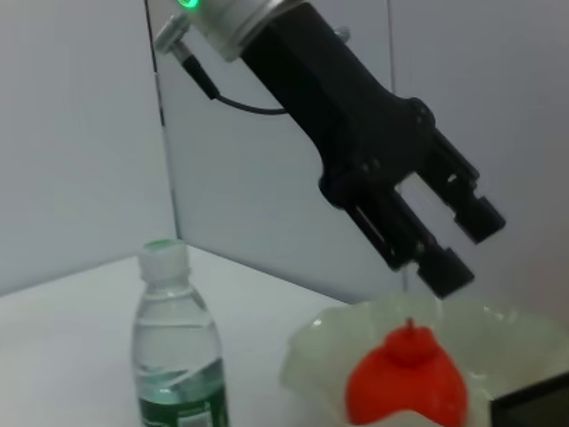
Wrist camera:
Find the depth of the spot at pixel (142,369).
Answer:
Somewhere near 21.2 in.
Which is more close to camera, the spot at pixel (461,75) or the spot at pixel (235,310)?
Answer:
The spot at pixel (461,75), it seems.
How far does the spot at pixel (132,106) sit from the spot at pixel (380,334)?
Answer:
I'd say 19.5 in.
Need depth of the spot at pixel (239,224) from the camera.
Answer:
40.0 in or so.
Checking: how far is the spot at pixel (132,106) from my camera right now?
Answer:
I'd estimate 41.7 in.
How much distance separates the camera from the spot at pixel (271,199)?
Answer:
Estimated at 37.5 in.
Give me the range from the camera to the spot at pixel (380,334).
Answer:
It's roughly 28.4 in from the lens.
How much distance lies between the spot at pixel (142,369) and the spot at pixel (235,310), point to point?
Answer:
About 14.0 in apart.
